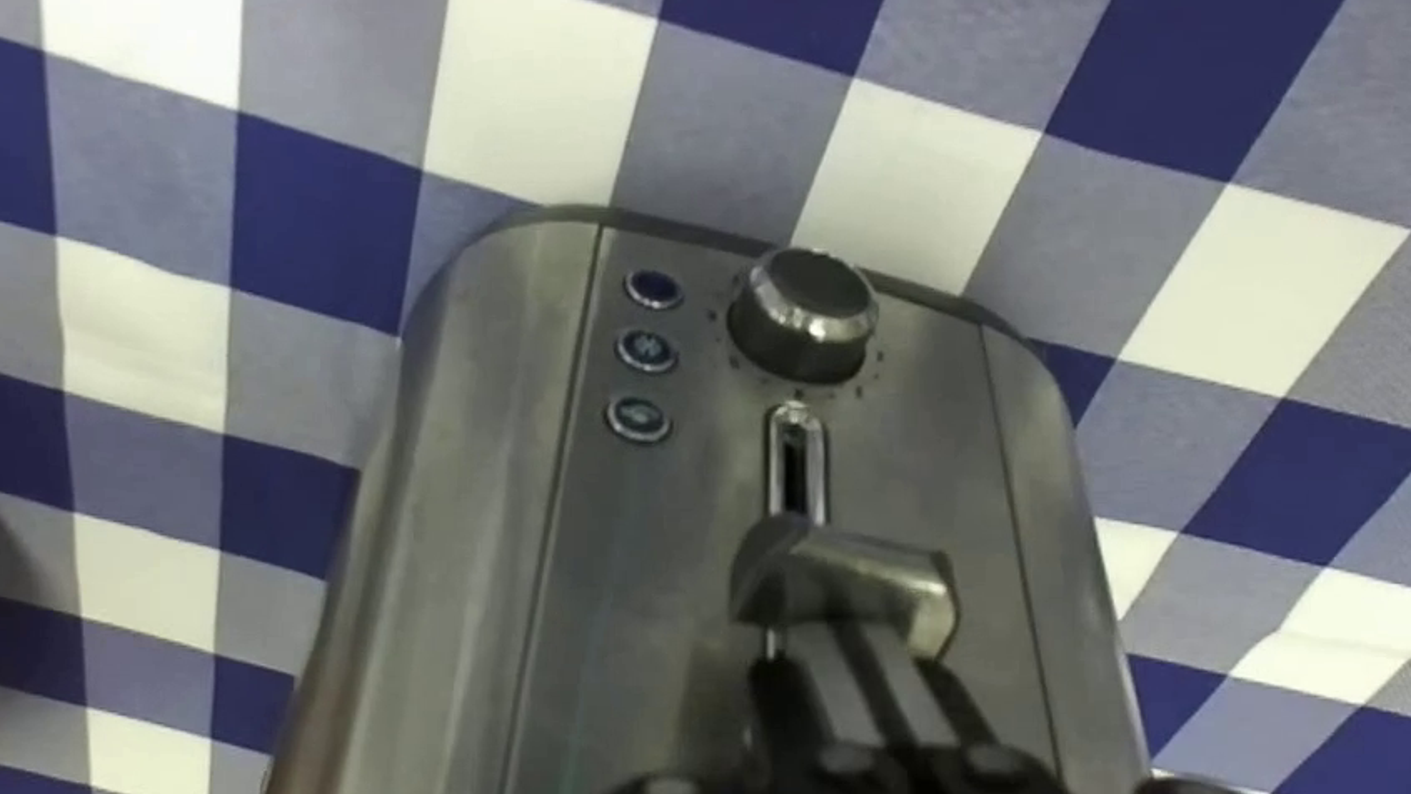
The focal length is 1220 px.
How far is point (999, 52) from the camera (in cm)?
24.0
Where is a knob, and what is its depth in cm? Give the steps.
Pixel: (806, 311)
Endpoints: (736, 293), (870, 337)
Size in pixels = sqrt((870 - 736)^2 + (337 - 293)^2) = 141 px
Physical size ≈ 2.7 cm
Depth = focal length * physical size / size in pixels = 1220 * 2.7 / 141 = 23.4 cm
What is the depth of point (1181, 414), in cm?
28.9
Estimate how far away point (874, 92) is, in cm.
24.7
